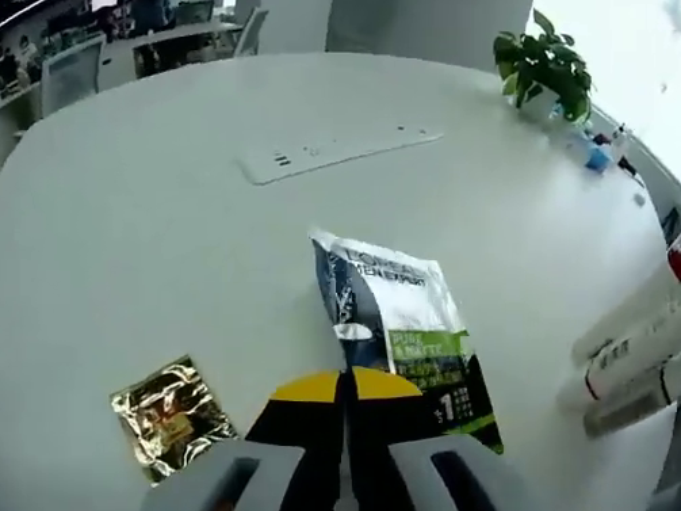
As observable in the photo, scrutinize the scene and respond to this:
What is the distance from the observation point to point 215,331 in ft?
0.539

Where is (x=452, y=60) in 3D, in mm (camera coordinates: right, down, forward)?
(1039, -1753, 2020)

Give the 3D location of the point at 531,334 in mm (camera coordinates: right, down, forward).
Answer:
(157, 67, 192)

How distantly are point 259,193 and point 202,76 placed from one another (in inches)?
18.59

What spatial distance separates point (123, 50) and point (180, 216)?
191.8cm

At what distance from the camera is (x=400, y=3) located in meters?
2.013

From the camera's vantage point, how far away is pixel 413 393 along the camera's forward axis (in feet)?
0.285

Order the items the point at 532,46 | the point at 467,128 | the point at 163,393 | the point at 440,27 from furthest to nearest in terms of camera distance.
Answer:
1. the point at 440,27
2. the point at 532,46
3. the point at 467,128
4. the point at 163,393

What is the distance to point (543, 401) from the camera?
154 mm

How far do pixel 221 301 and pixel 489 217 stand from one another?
10.75 inches

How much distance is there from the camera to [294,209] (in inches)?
9.64

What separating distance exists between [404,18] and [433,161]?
9.478ft

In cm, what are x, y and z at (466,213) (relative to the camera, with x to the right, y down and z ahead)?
(13.3, -4.3, 27.9)

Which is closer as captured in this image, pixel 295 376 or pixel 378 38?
pixel 295 376

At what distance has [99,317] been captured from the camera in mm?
148

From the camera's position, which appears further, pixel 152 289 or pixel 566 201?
pixel 566 201

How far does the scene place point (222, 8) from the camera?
3223mm

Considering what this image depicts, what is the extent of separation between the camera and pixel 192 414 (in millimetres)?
128

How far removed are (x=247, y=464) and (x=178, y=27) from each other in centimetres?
298.9

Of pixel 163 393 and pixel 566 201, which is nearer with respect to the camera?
pixel 163 393

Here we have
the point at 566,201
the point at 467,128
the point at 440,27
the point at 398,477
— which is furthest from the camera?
the point at 440,27

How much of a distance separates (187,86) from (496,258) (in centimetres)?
60.3

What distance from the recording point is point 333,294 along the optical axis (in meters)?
0.153
